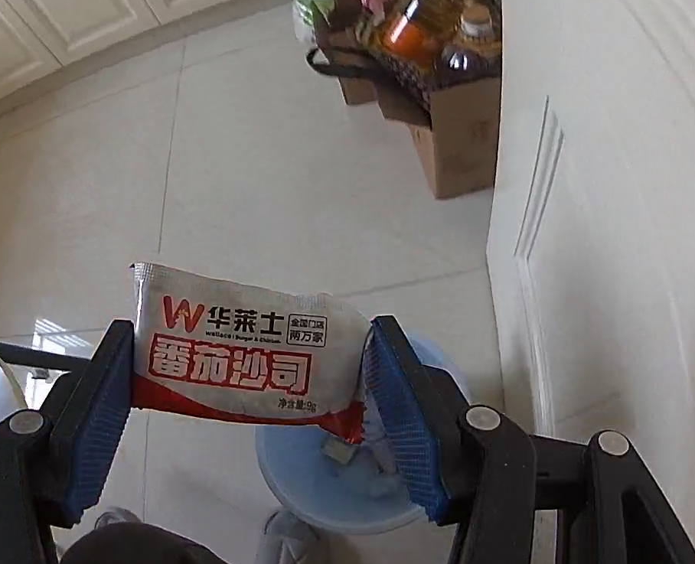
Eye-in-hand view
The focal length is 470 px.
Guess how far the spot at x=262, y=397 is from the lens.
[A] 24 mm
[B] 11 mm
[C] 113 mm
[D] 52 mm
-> [C]
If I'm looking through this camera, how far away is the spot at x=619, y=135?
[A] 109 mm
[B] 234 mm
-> [B]
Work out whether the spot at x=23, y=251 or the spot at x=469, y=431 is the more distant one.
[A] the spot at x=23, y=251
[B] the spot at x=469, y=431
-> [A]
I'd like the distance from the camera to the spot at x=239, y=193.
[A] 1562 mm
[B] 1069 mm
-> [B]
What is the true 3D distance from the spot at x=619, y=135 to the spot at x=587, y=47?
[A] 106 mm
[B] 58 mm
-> [B]
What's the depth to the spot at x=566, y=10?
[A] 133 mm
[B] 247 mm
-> [B]
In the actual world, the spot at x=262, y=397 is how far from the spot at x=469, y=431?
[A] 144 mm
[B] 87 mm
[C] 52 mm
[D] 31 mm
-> [C]
